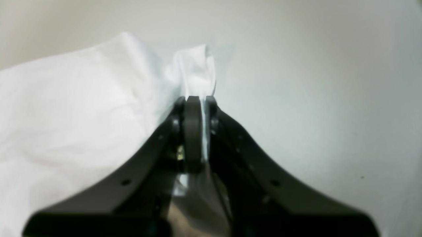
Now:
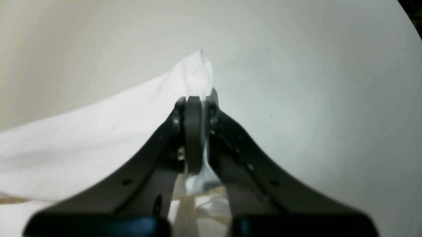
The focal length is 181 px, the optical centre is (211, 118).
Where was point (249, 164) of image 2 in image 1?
on the gripper
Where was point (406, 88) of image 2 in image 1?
out of view
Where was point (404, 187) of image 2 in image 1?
out of view
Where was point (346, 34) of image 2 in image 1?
out of view
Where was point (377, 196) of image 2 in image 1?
out of view
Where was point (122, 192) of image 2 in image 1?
on the gripper
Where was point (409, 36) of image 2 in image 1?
out of view
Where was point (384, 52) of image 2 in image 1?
out of view
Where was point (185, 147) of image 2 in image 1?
on the gripper
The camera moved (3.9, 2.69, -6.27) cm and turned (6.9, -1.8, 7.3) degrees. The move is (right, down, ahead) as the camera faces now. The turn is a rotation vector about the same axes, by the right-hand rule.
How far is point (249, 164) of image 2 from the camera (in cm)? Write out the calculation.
Same point in image 1: it moves with the camera, so can't triangulate
Depth by eye ≈ 6.7 cm
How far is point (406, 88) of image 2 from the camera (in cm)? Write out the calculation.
Same point in image 1: out of view, so can't triangulate
Depth by eye ≈ 16.3 cm
